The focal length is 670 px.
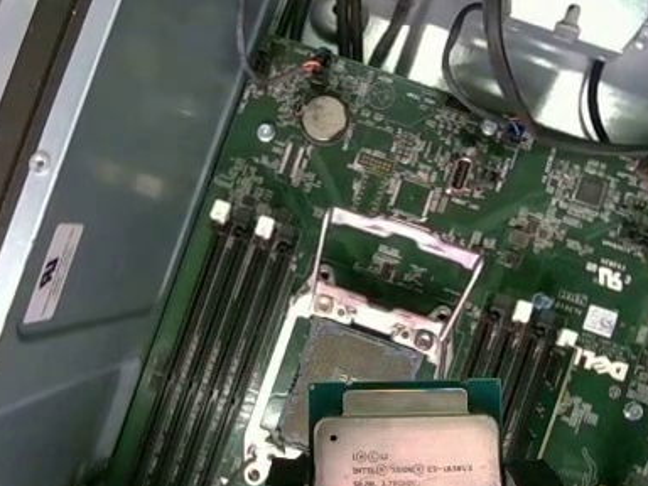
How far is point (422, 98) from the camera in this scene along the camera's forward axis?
299 millimetres

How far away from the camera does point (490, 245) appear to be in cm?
29.5

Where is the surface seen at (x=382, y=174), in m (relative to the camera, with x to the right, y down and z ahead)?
(0.026, -0.031, 0.300)

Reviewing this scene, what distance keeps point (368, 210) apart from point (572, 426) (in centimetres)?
13.2

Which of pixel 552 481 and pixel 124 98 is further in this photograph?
pixel 124 98

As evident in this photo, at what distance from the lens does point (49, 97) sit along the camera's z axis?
0.159 meters

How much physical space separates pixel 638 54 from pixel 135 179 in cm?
23.2

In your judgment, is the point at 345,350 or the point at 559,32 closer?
the point at 559,32

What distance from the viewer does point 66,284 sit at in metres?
0.209

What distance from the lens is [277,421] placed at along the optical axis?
11.85 inches

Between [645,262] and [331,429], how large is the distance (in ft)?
0.654

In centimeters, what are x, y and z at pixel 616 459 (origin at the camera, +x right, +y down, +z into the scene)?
(12.9, 9.6, 28.7)

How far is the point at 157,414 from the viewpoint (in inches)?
12.10

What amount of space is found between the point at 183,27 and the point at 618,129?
20.1cm

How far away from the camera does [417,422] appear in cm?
15.1

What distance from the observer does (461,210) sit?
0.296 meters

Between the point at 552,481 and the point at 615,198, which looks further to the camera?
the point at 615,198
